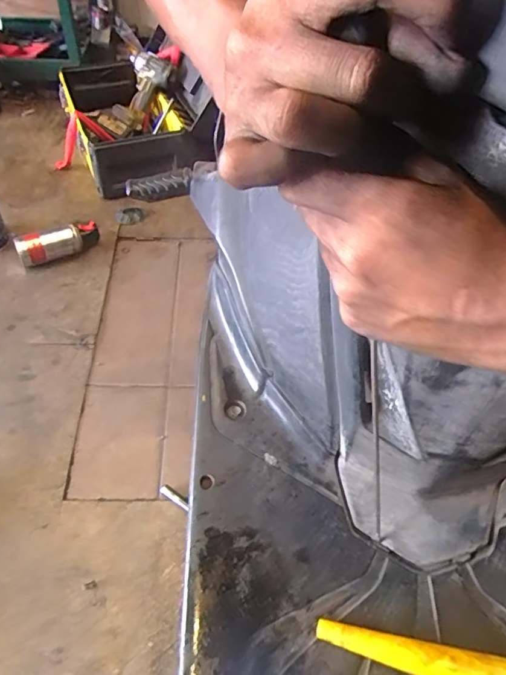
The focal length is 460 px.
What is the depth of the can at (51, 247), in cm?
100.6
